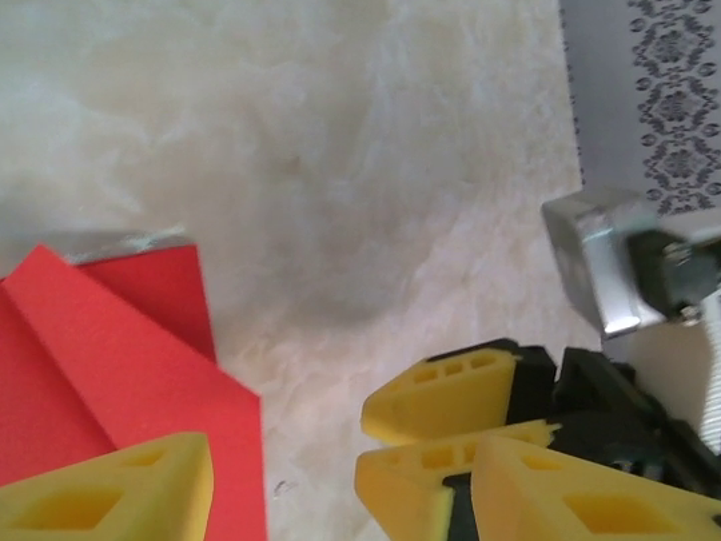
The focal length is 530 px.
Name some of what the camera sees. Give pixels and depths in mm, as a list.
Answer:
- red paper [95, 370]: 175 mm

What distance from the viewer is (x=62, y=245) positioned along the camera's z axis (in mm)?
173

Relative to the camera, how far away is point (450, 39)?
0.36 m

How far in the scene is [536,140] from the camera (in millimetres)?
459

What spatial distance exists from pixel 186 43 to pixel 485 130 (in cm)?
24.7

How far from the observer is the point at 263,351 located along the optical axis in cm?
23.7

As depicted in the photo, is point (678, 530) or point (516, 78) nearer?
point (678, 530)

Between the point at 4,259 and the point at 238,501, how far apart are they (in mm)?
130

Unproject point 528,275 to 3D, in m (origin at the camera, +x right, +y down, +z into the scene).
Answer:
(0.140, 0.004, 0.445)

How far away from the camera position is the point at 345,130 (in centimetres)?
27.9

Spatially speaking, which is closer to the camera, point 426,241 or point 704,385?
point 704,385

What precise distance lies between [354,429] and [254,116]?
168 millimetres

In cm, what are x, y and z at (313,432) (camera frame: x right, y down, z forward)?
(-2.4, 8.0, 25.9)

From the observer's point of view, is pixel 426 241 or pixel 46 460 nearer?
pixel 46 460

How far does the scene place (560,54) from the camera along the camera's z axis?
0.50 meters

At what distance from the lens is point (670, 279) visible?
0.13 meters

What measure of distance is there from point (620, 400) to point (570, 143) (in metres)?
0.42

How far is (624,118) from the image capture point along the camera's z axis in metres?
0.57
